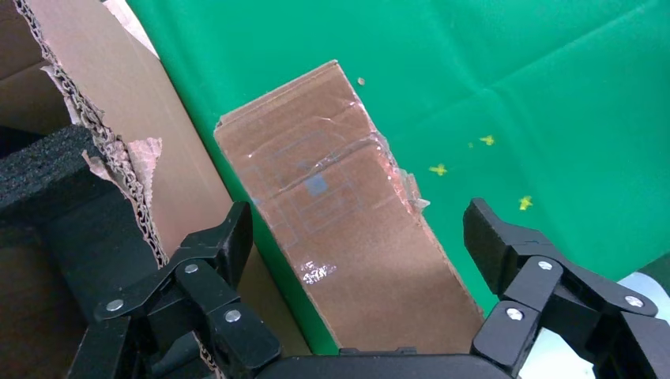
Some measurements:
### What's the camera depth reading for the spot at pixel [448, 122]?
34.8 cm

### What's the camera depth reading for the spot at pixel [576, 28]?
35.8 cm

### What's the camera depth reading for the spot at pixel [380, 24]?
34.2 cm

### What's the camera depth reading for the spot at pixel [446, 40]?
35.1 cm

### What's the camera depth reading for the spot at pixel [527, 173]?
35.5 cm

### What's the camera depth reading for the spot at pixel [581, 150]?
35.8 cm

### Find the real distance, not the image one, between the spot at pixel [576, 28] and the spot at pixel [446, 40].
14.1 cm

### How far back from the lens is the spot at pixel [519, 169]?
35.5 cm

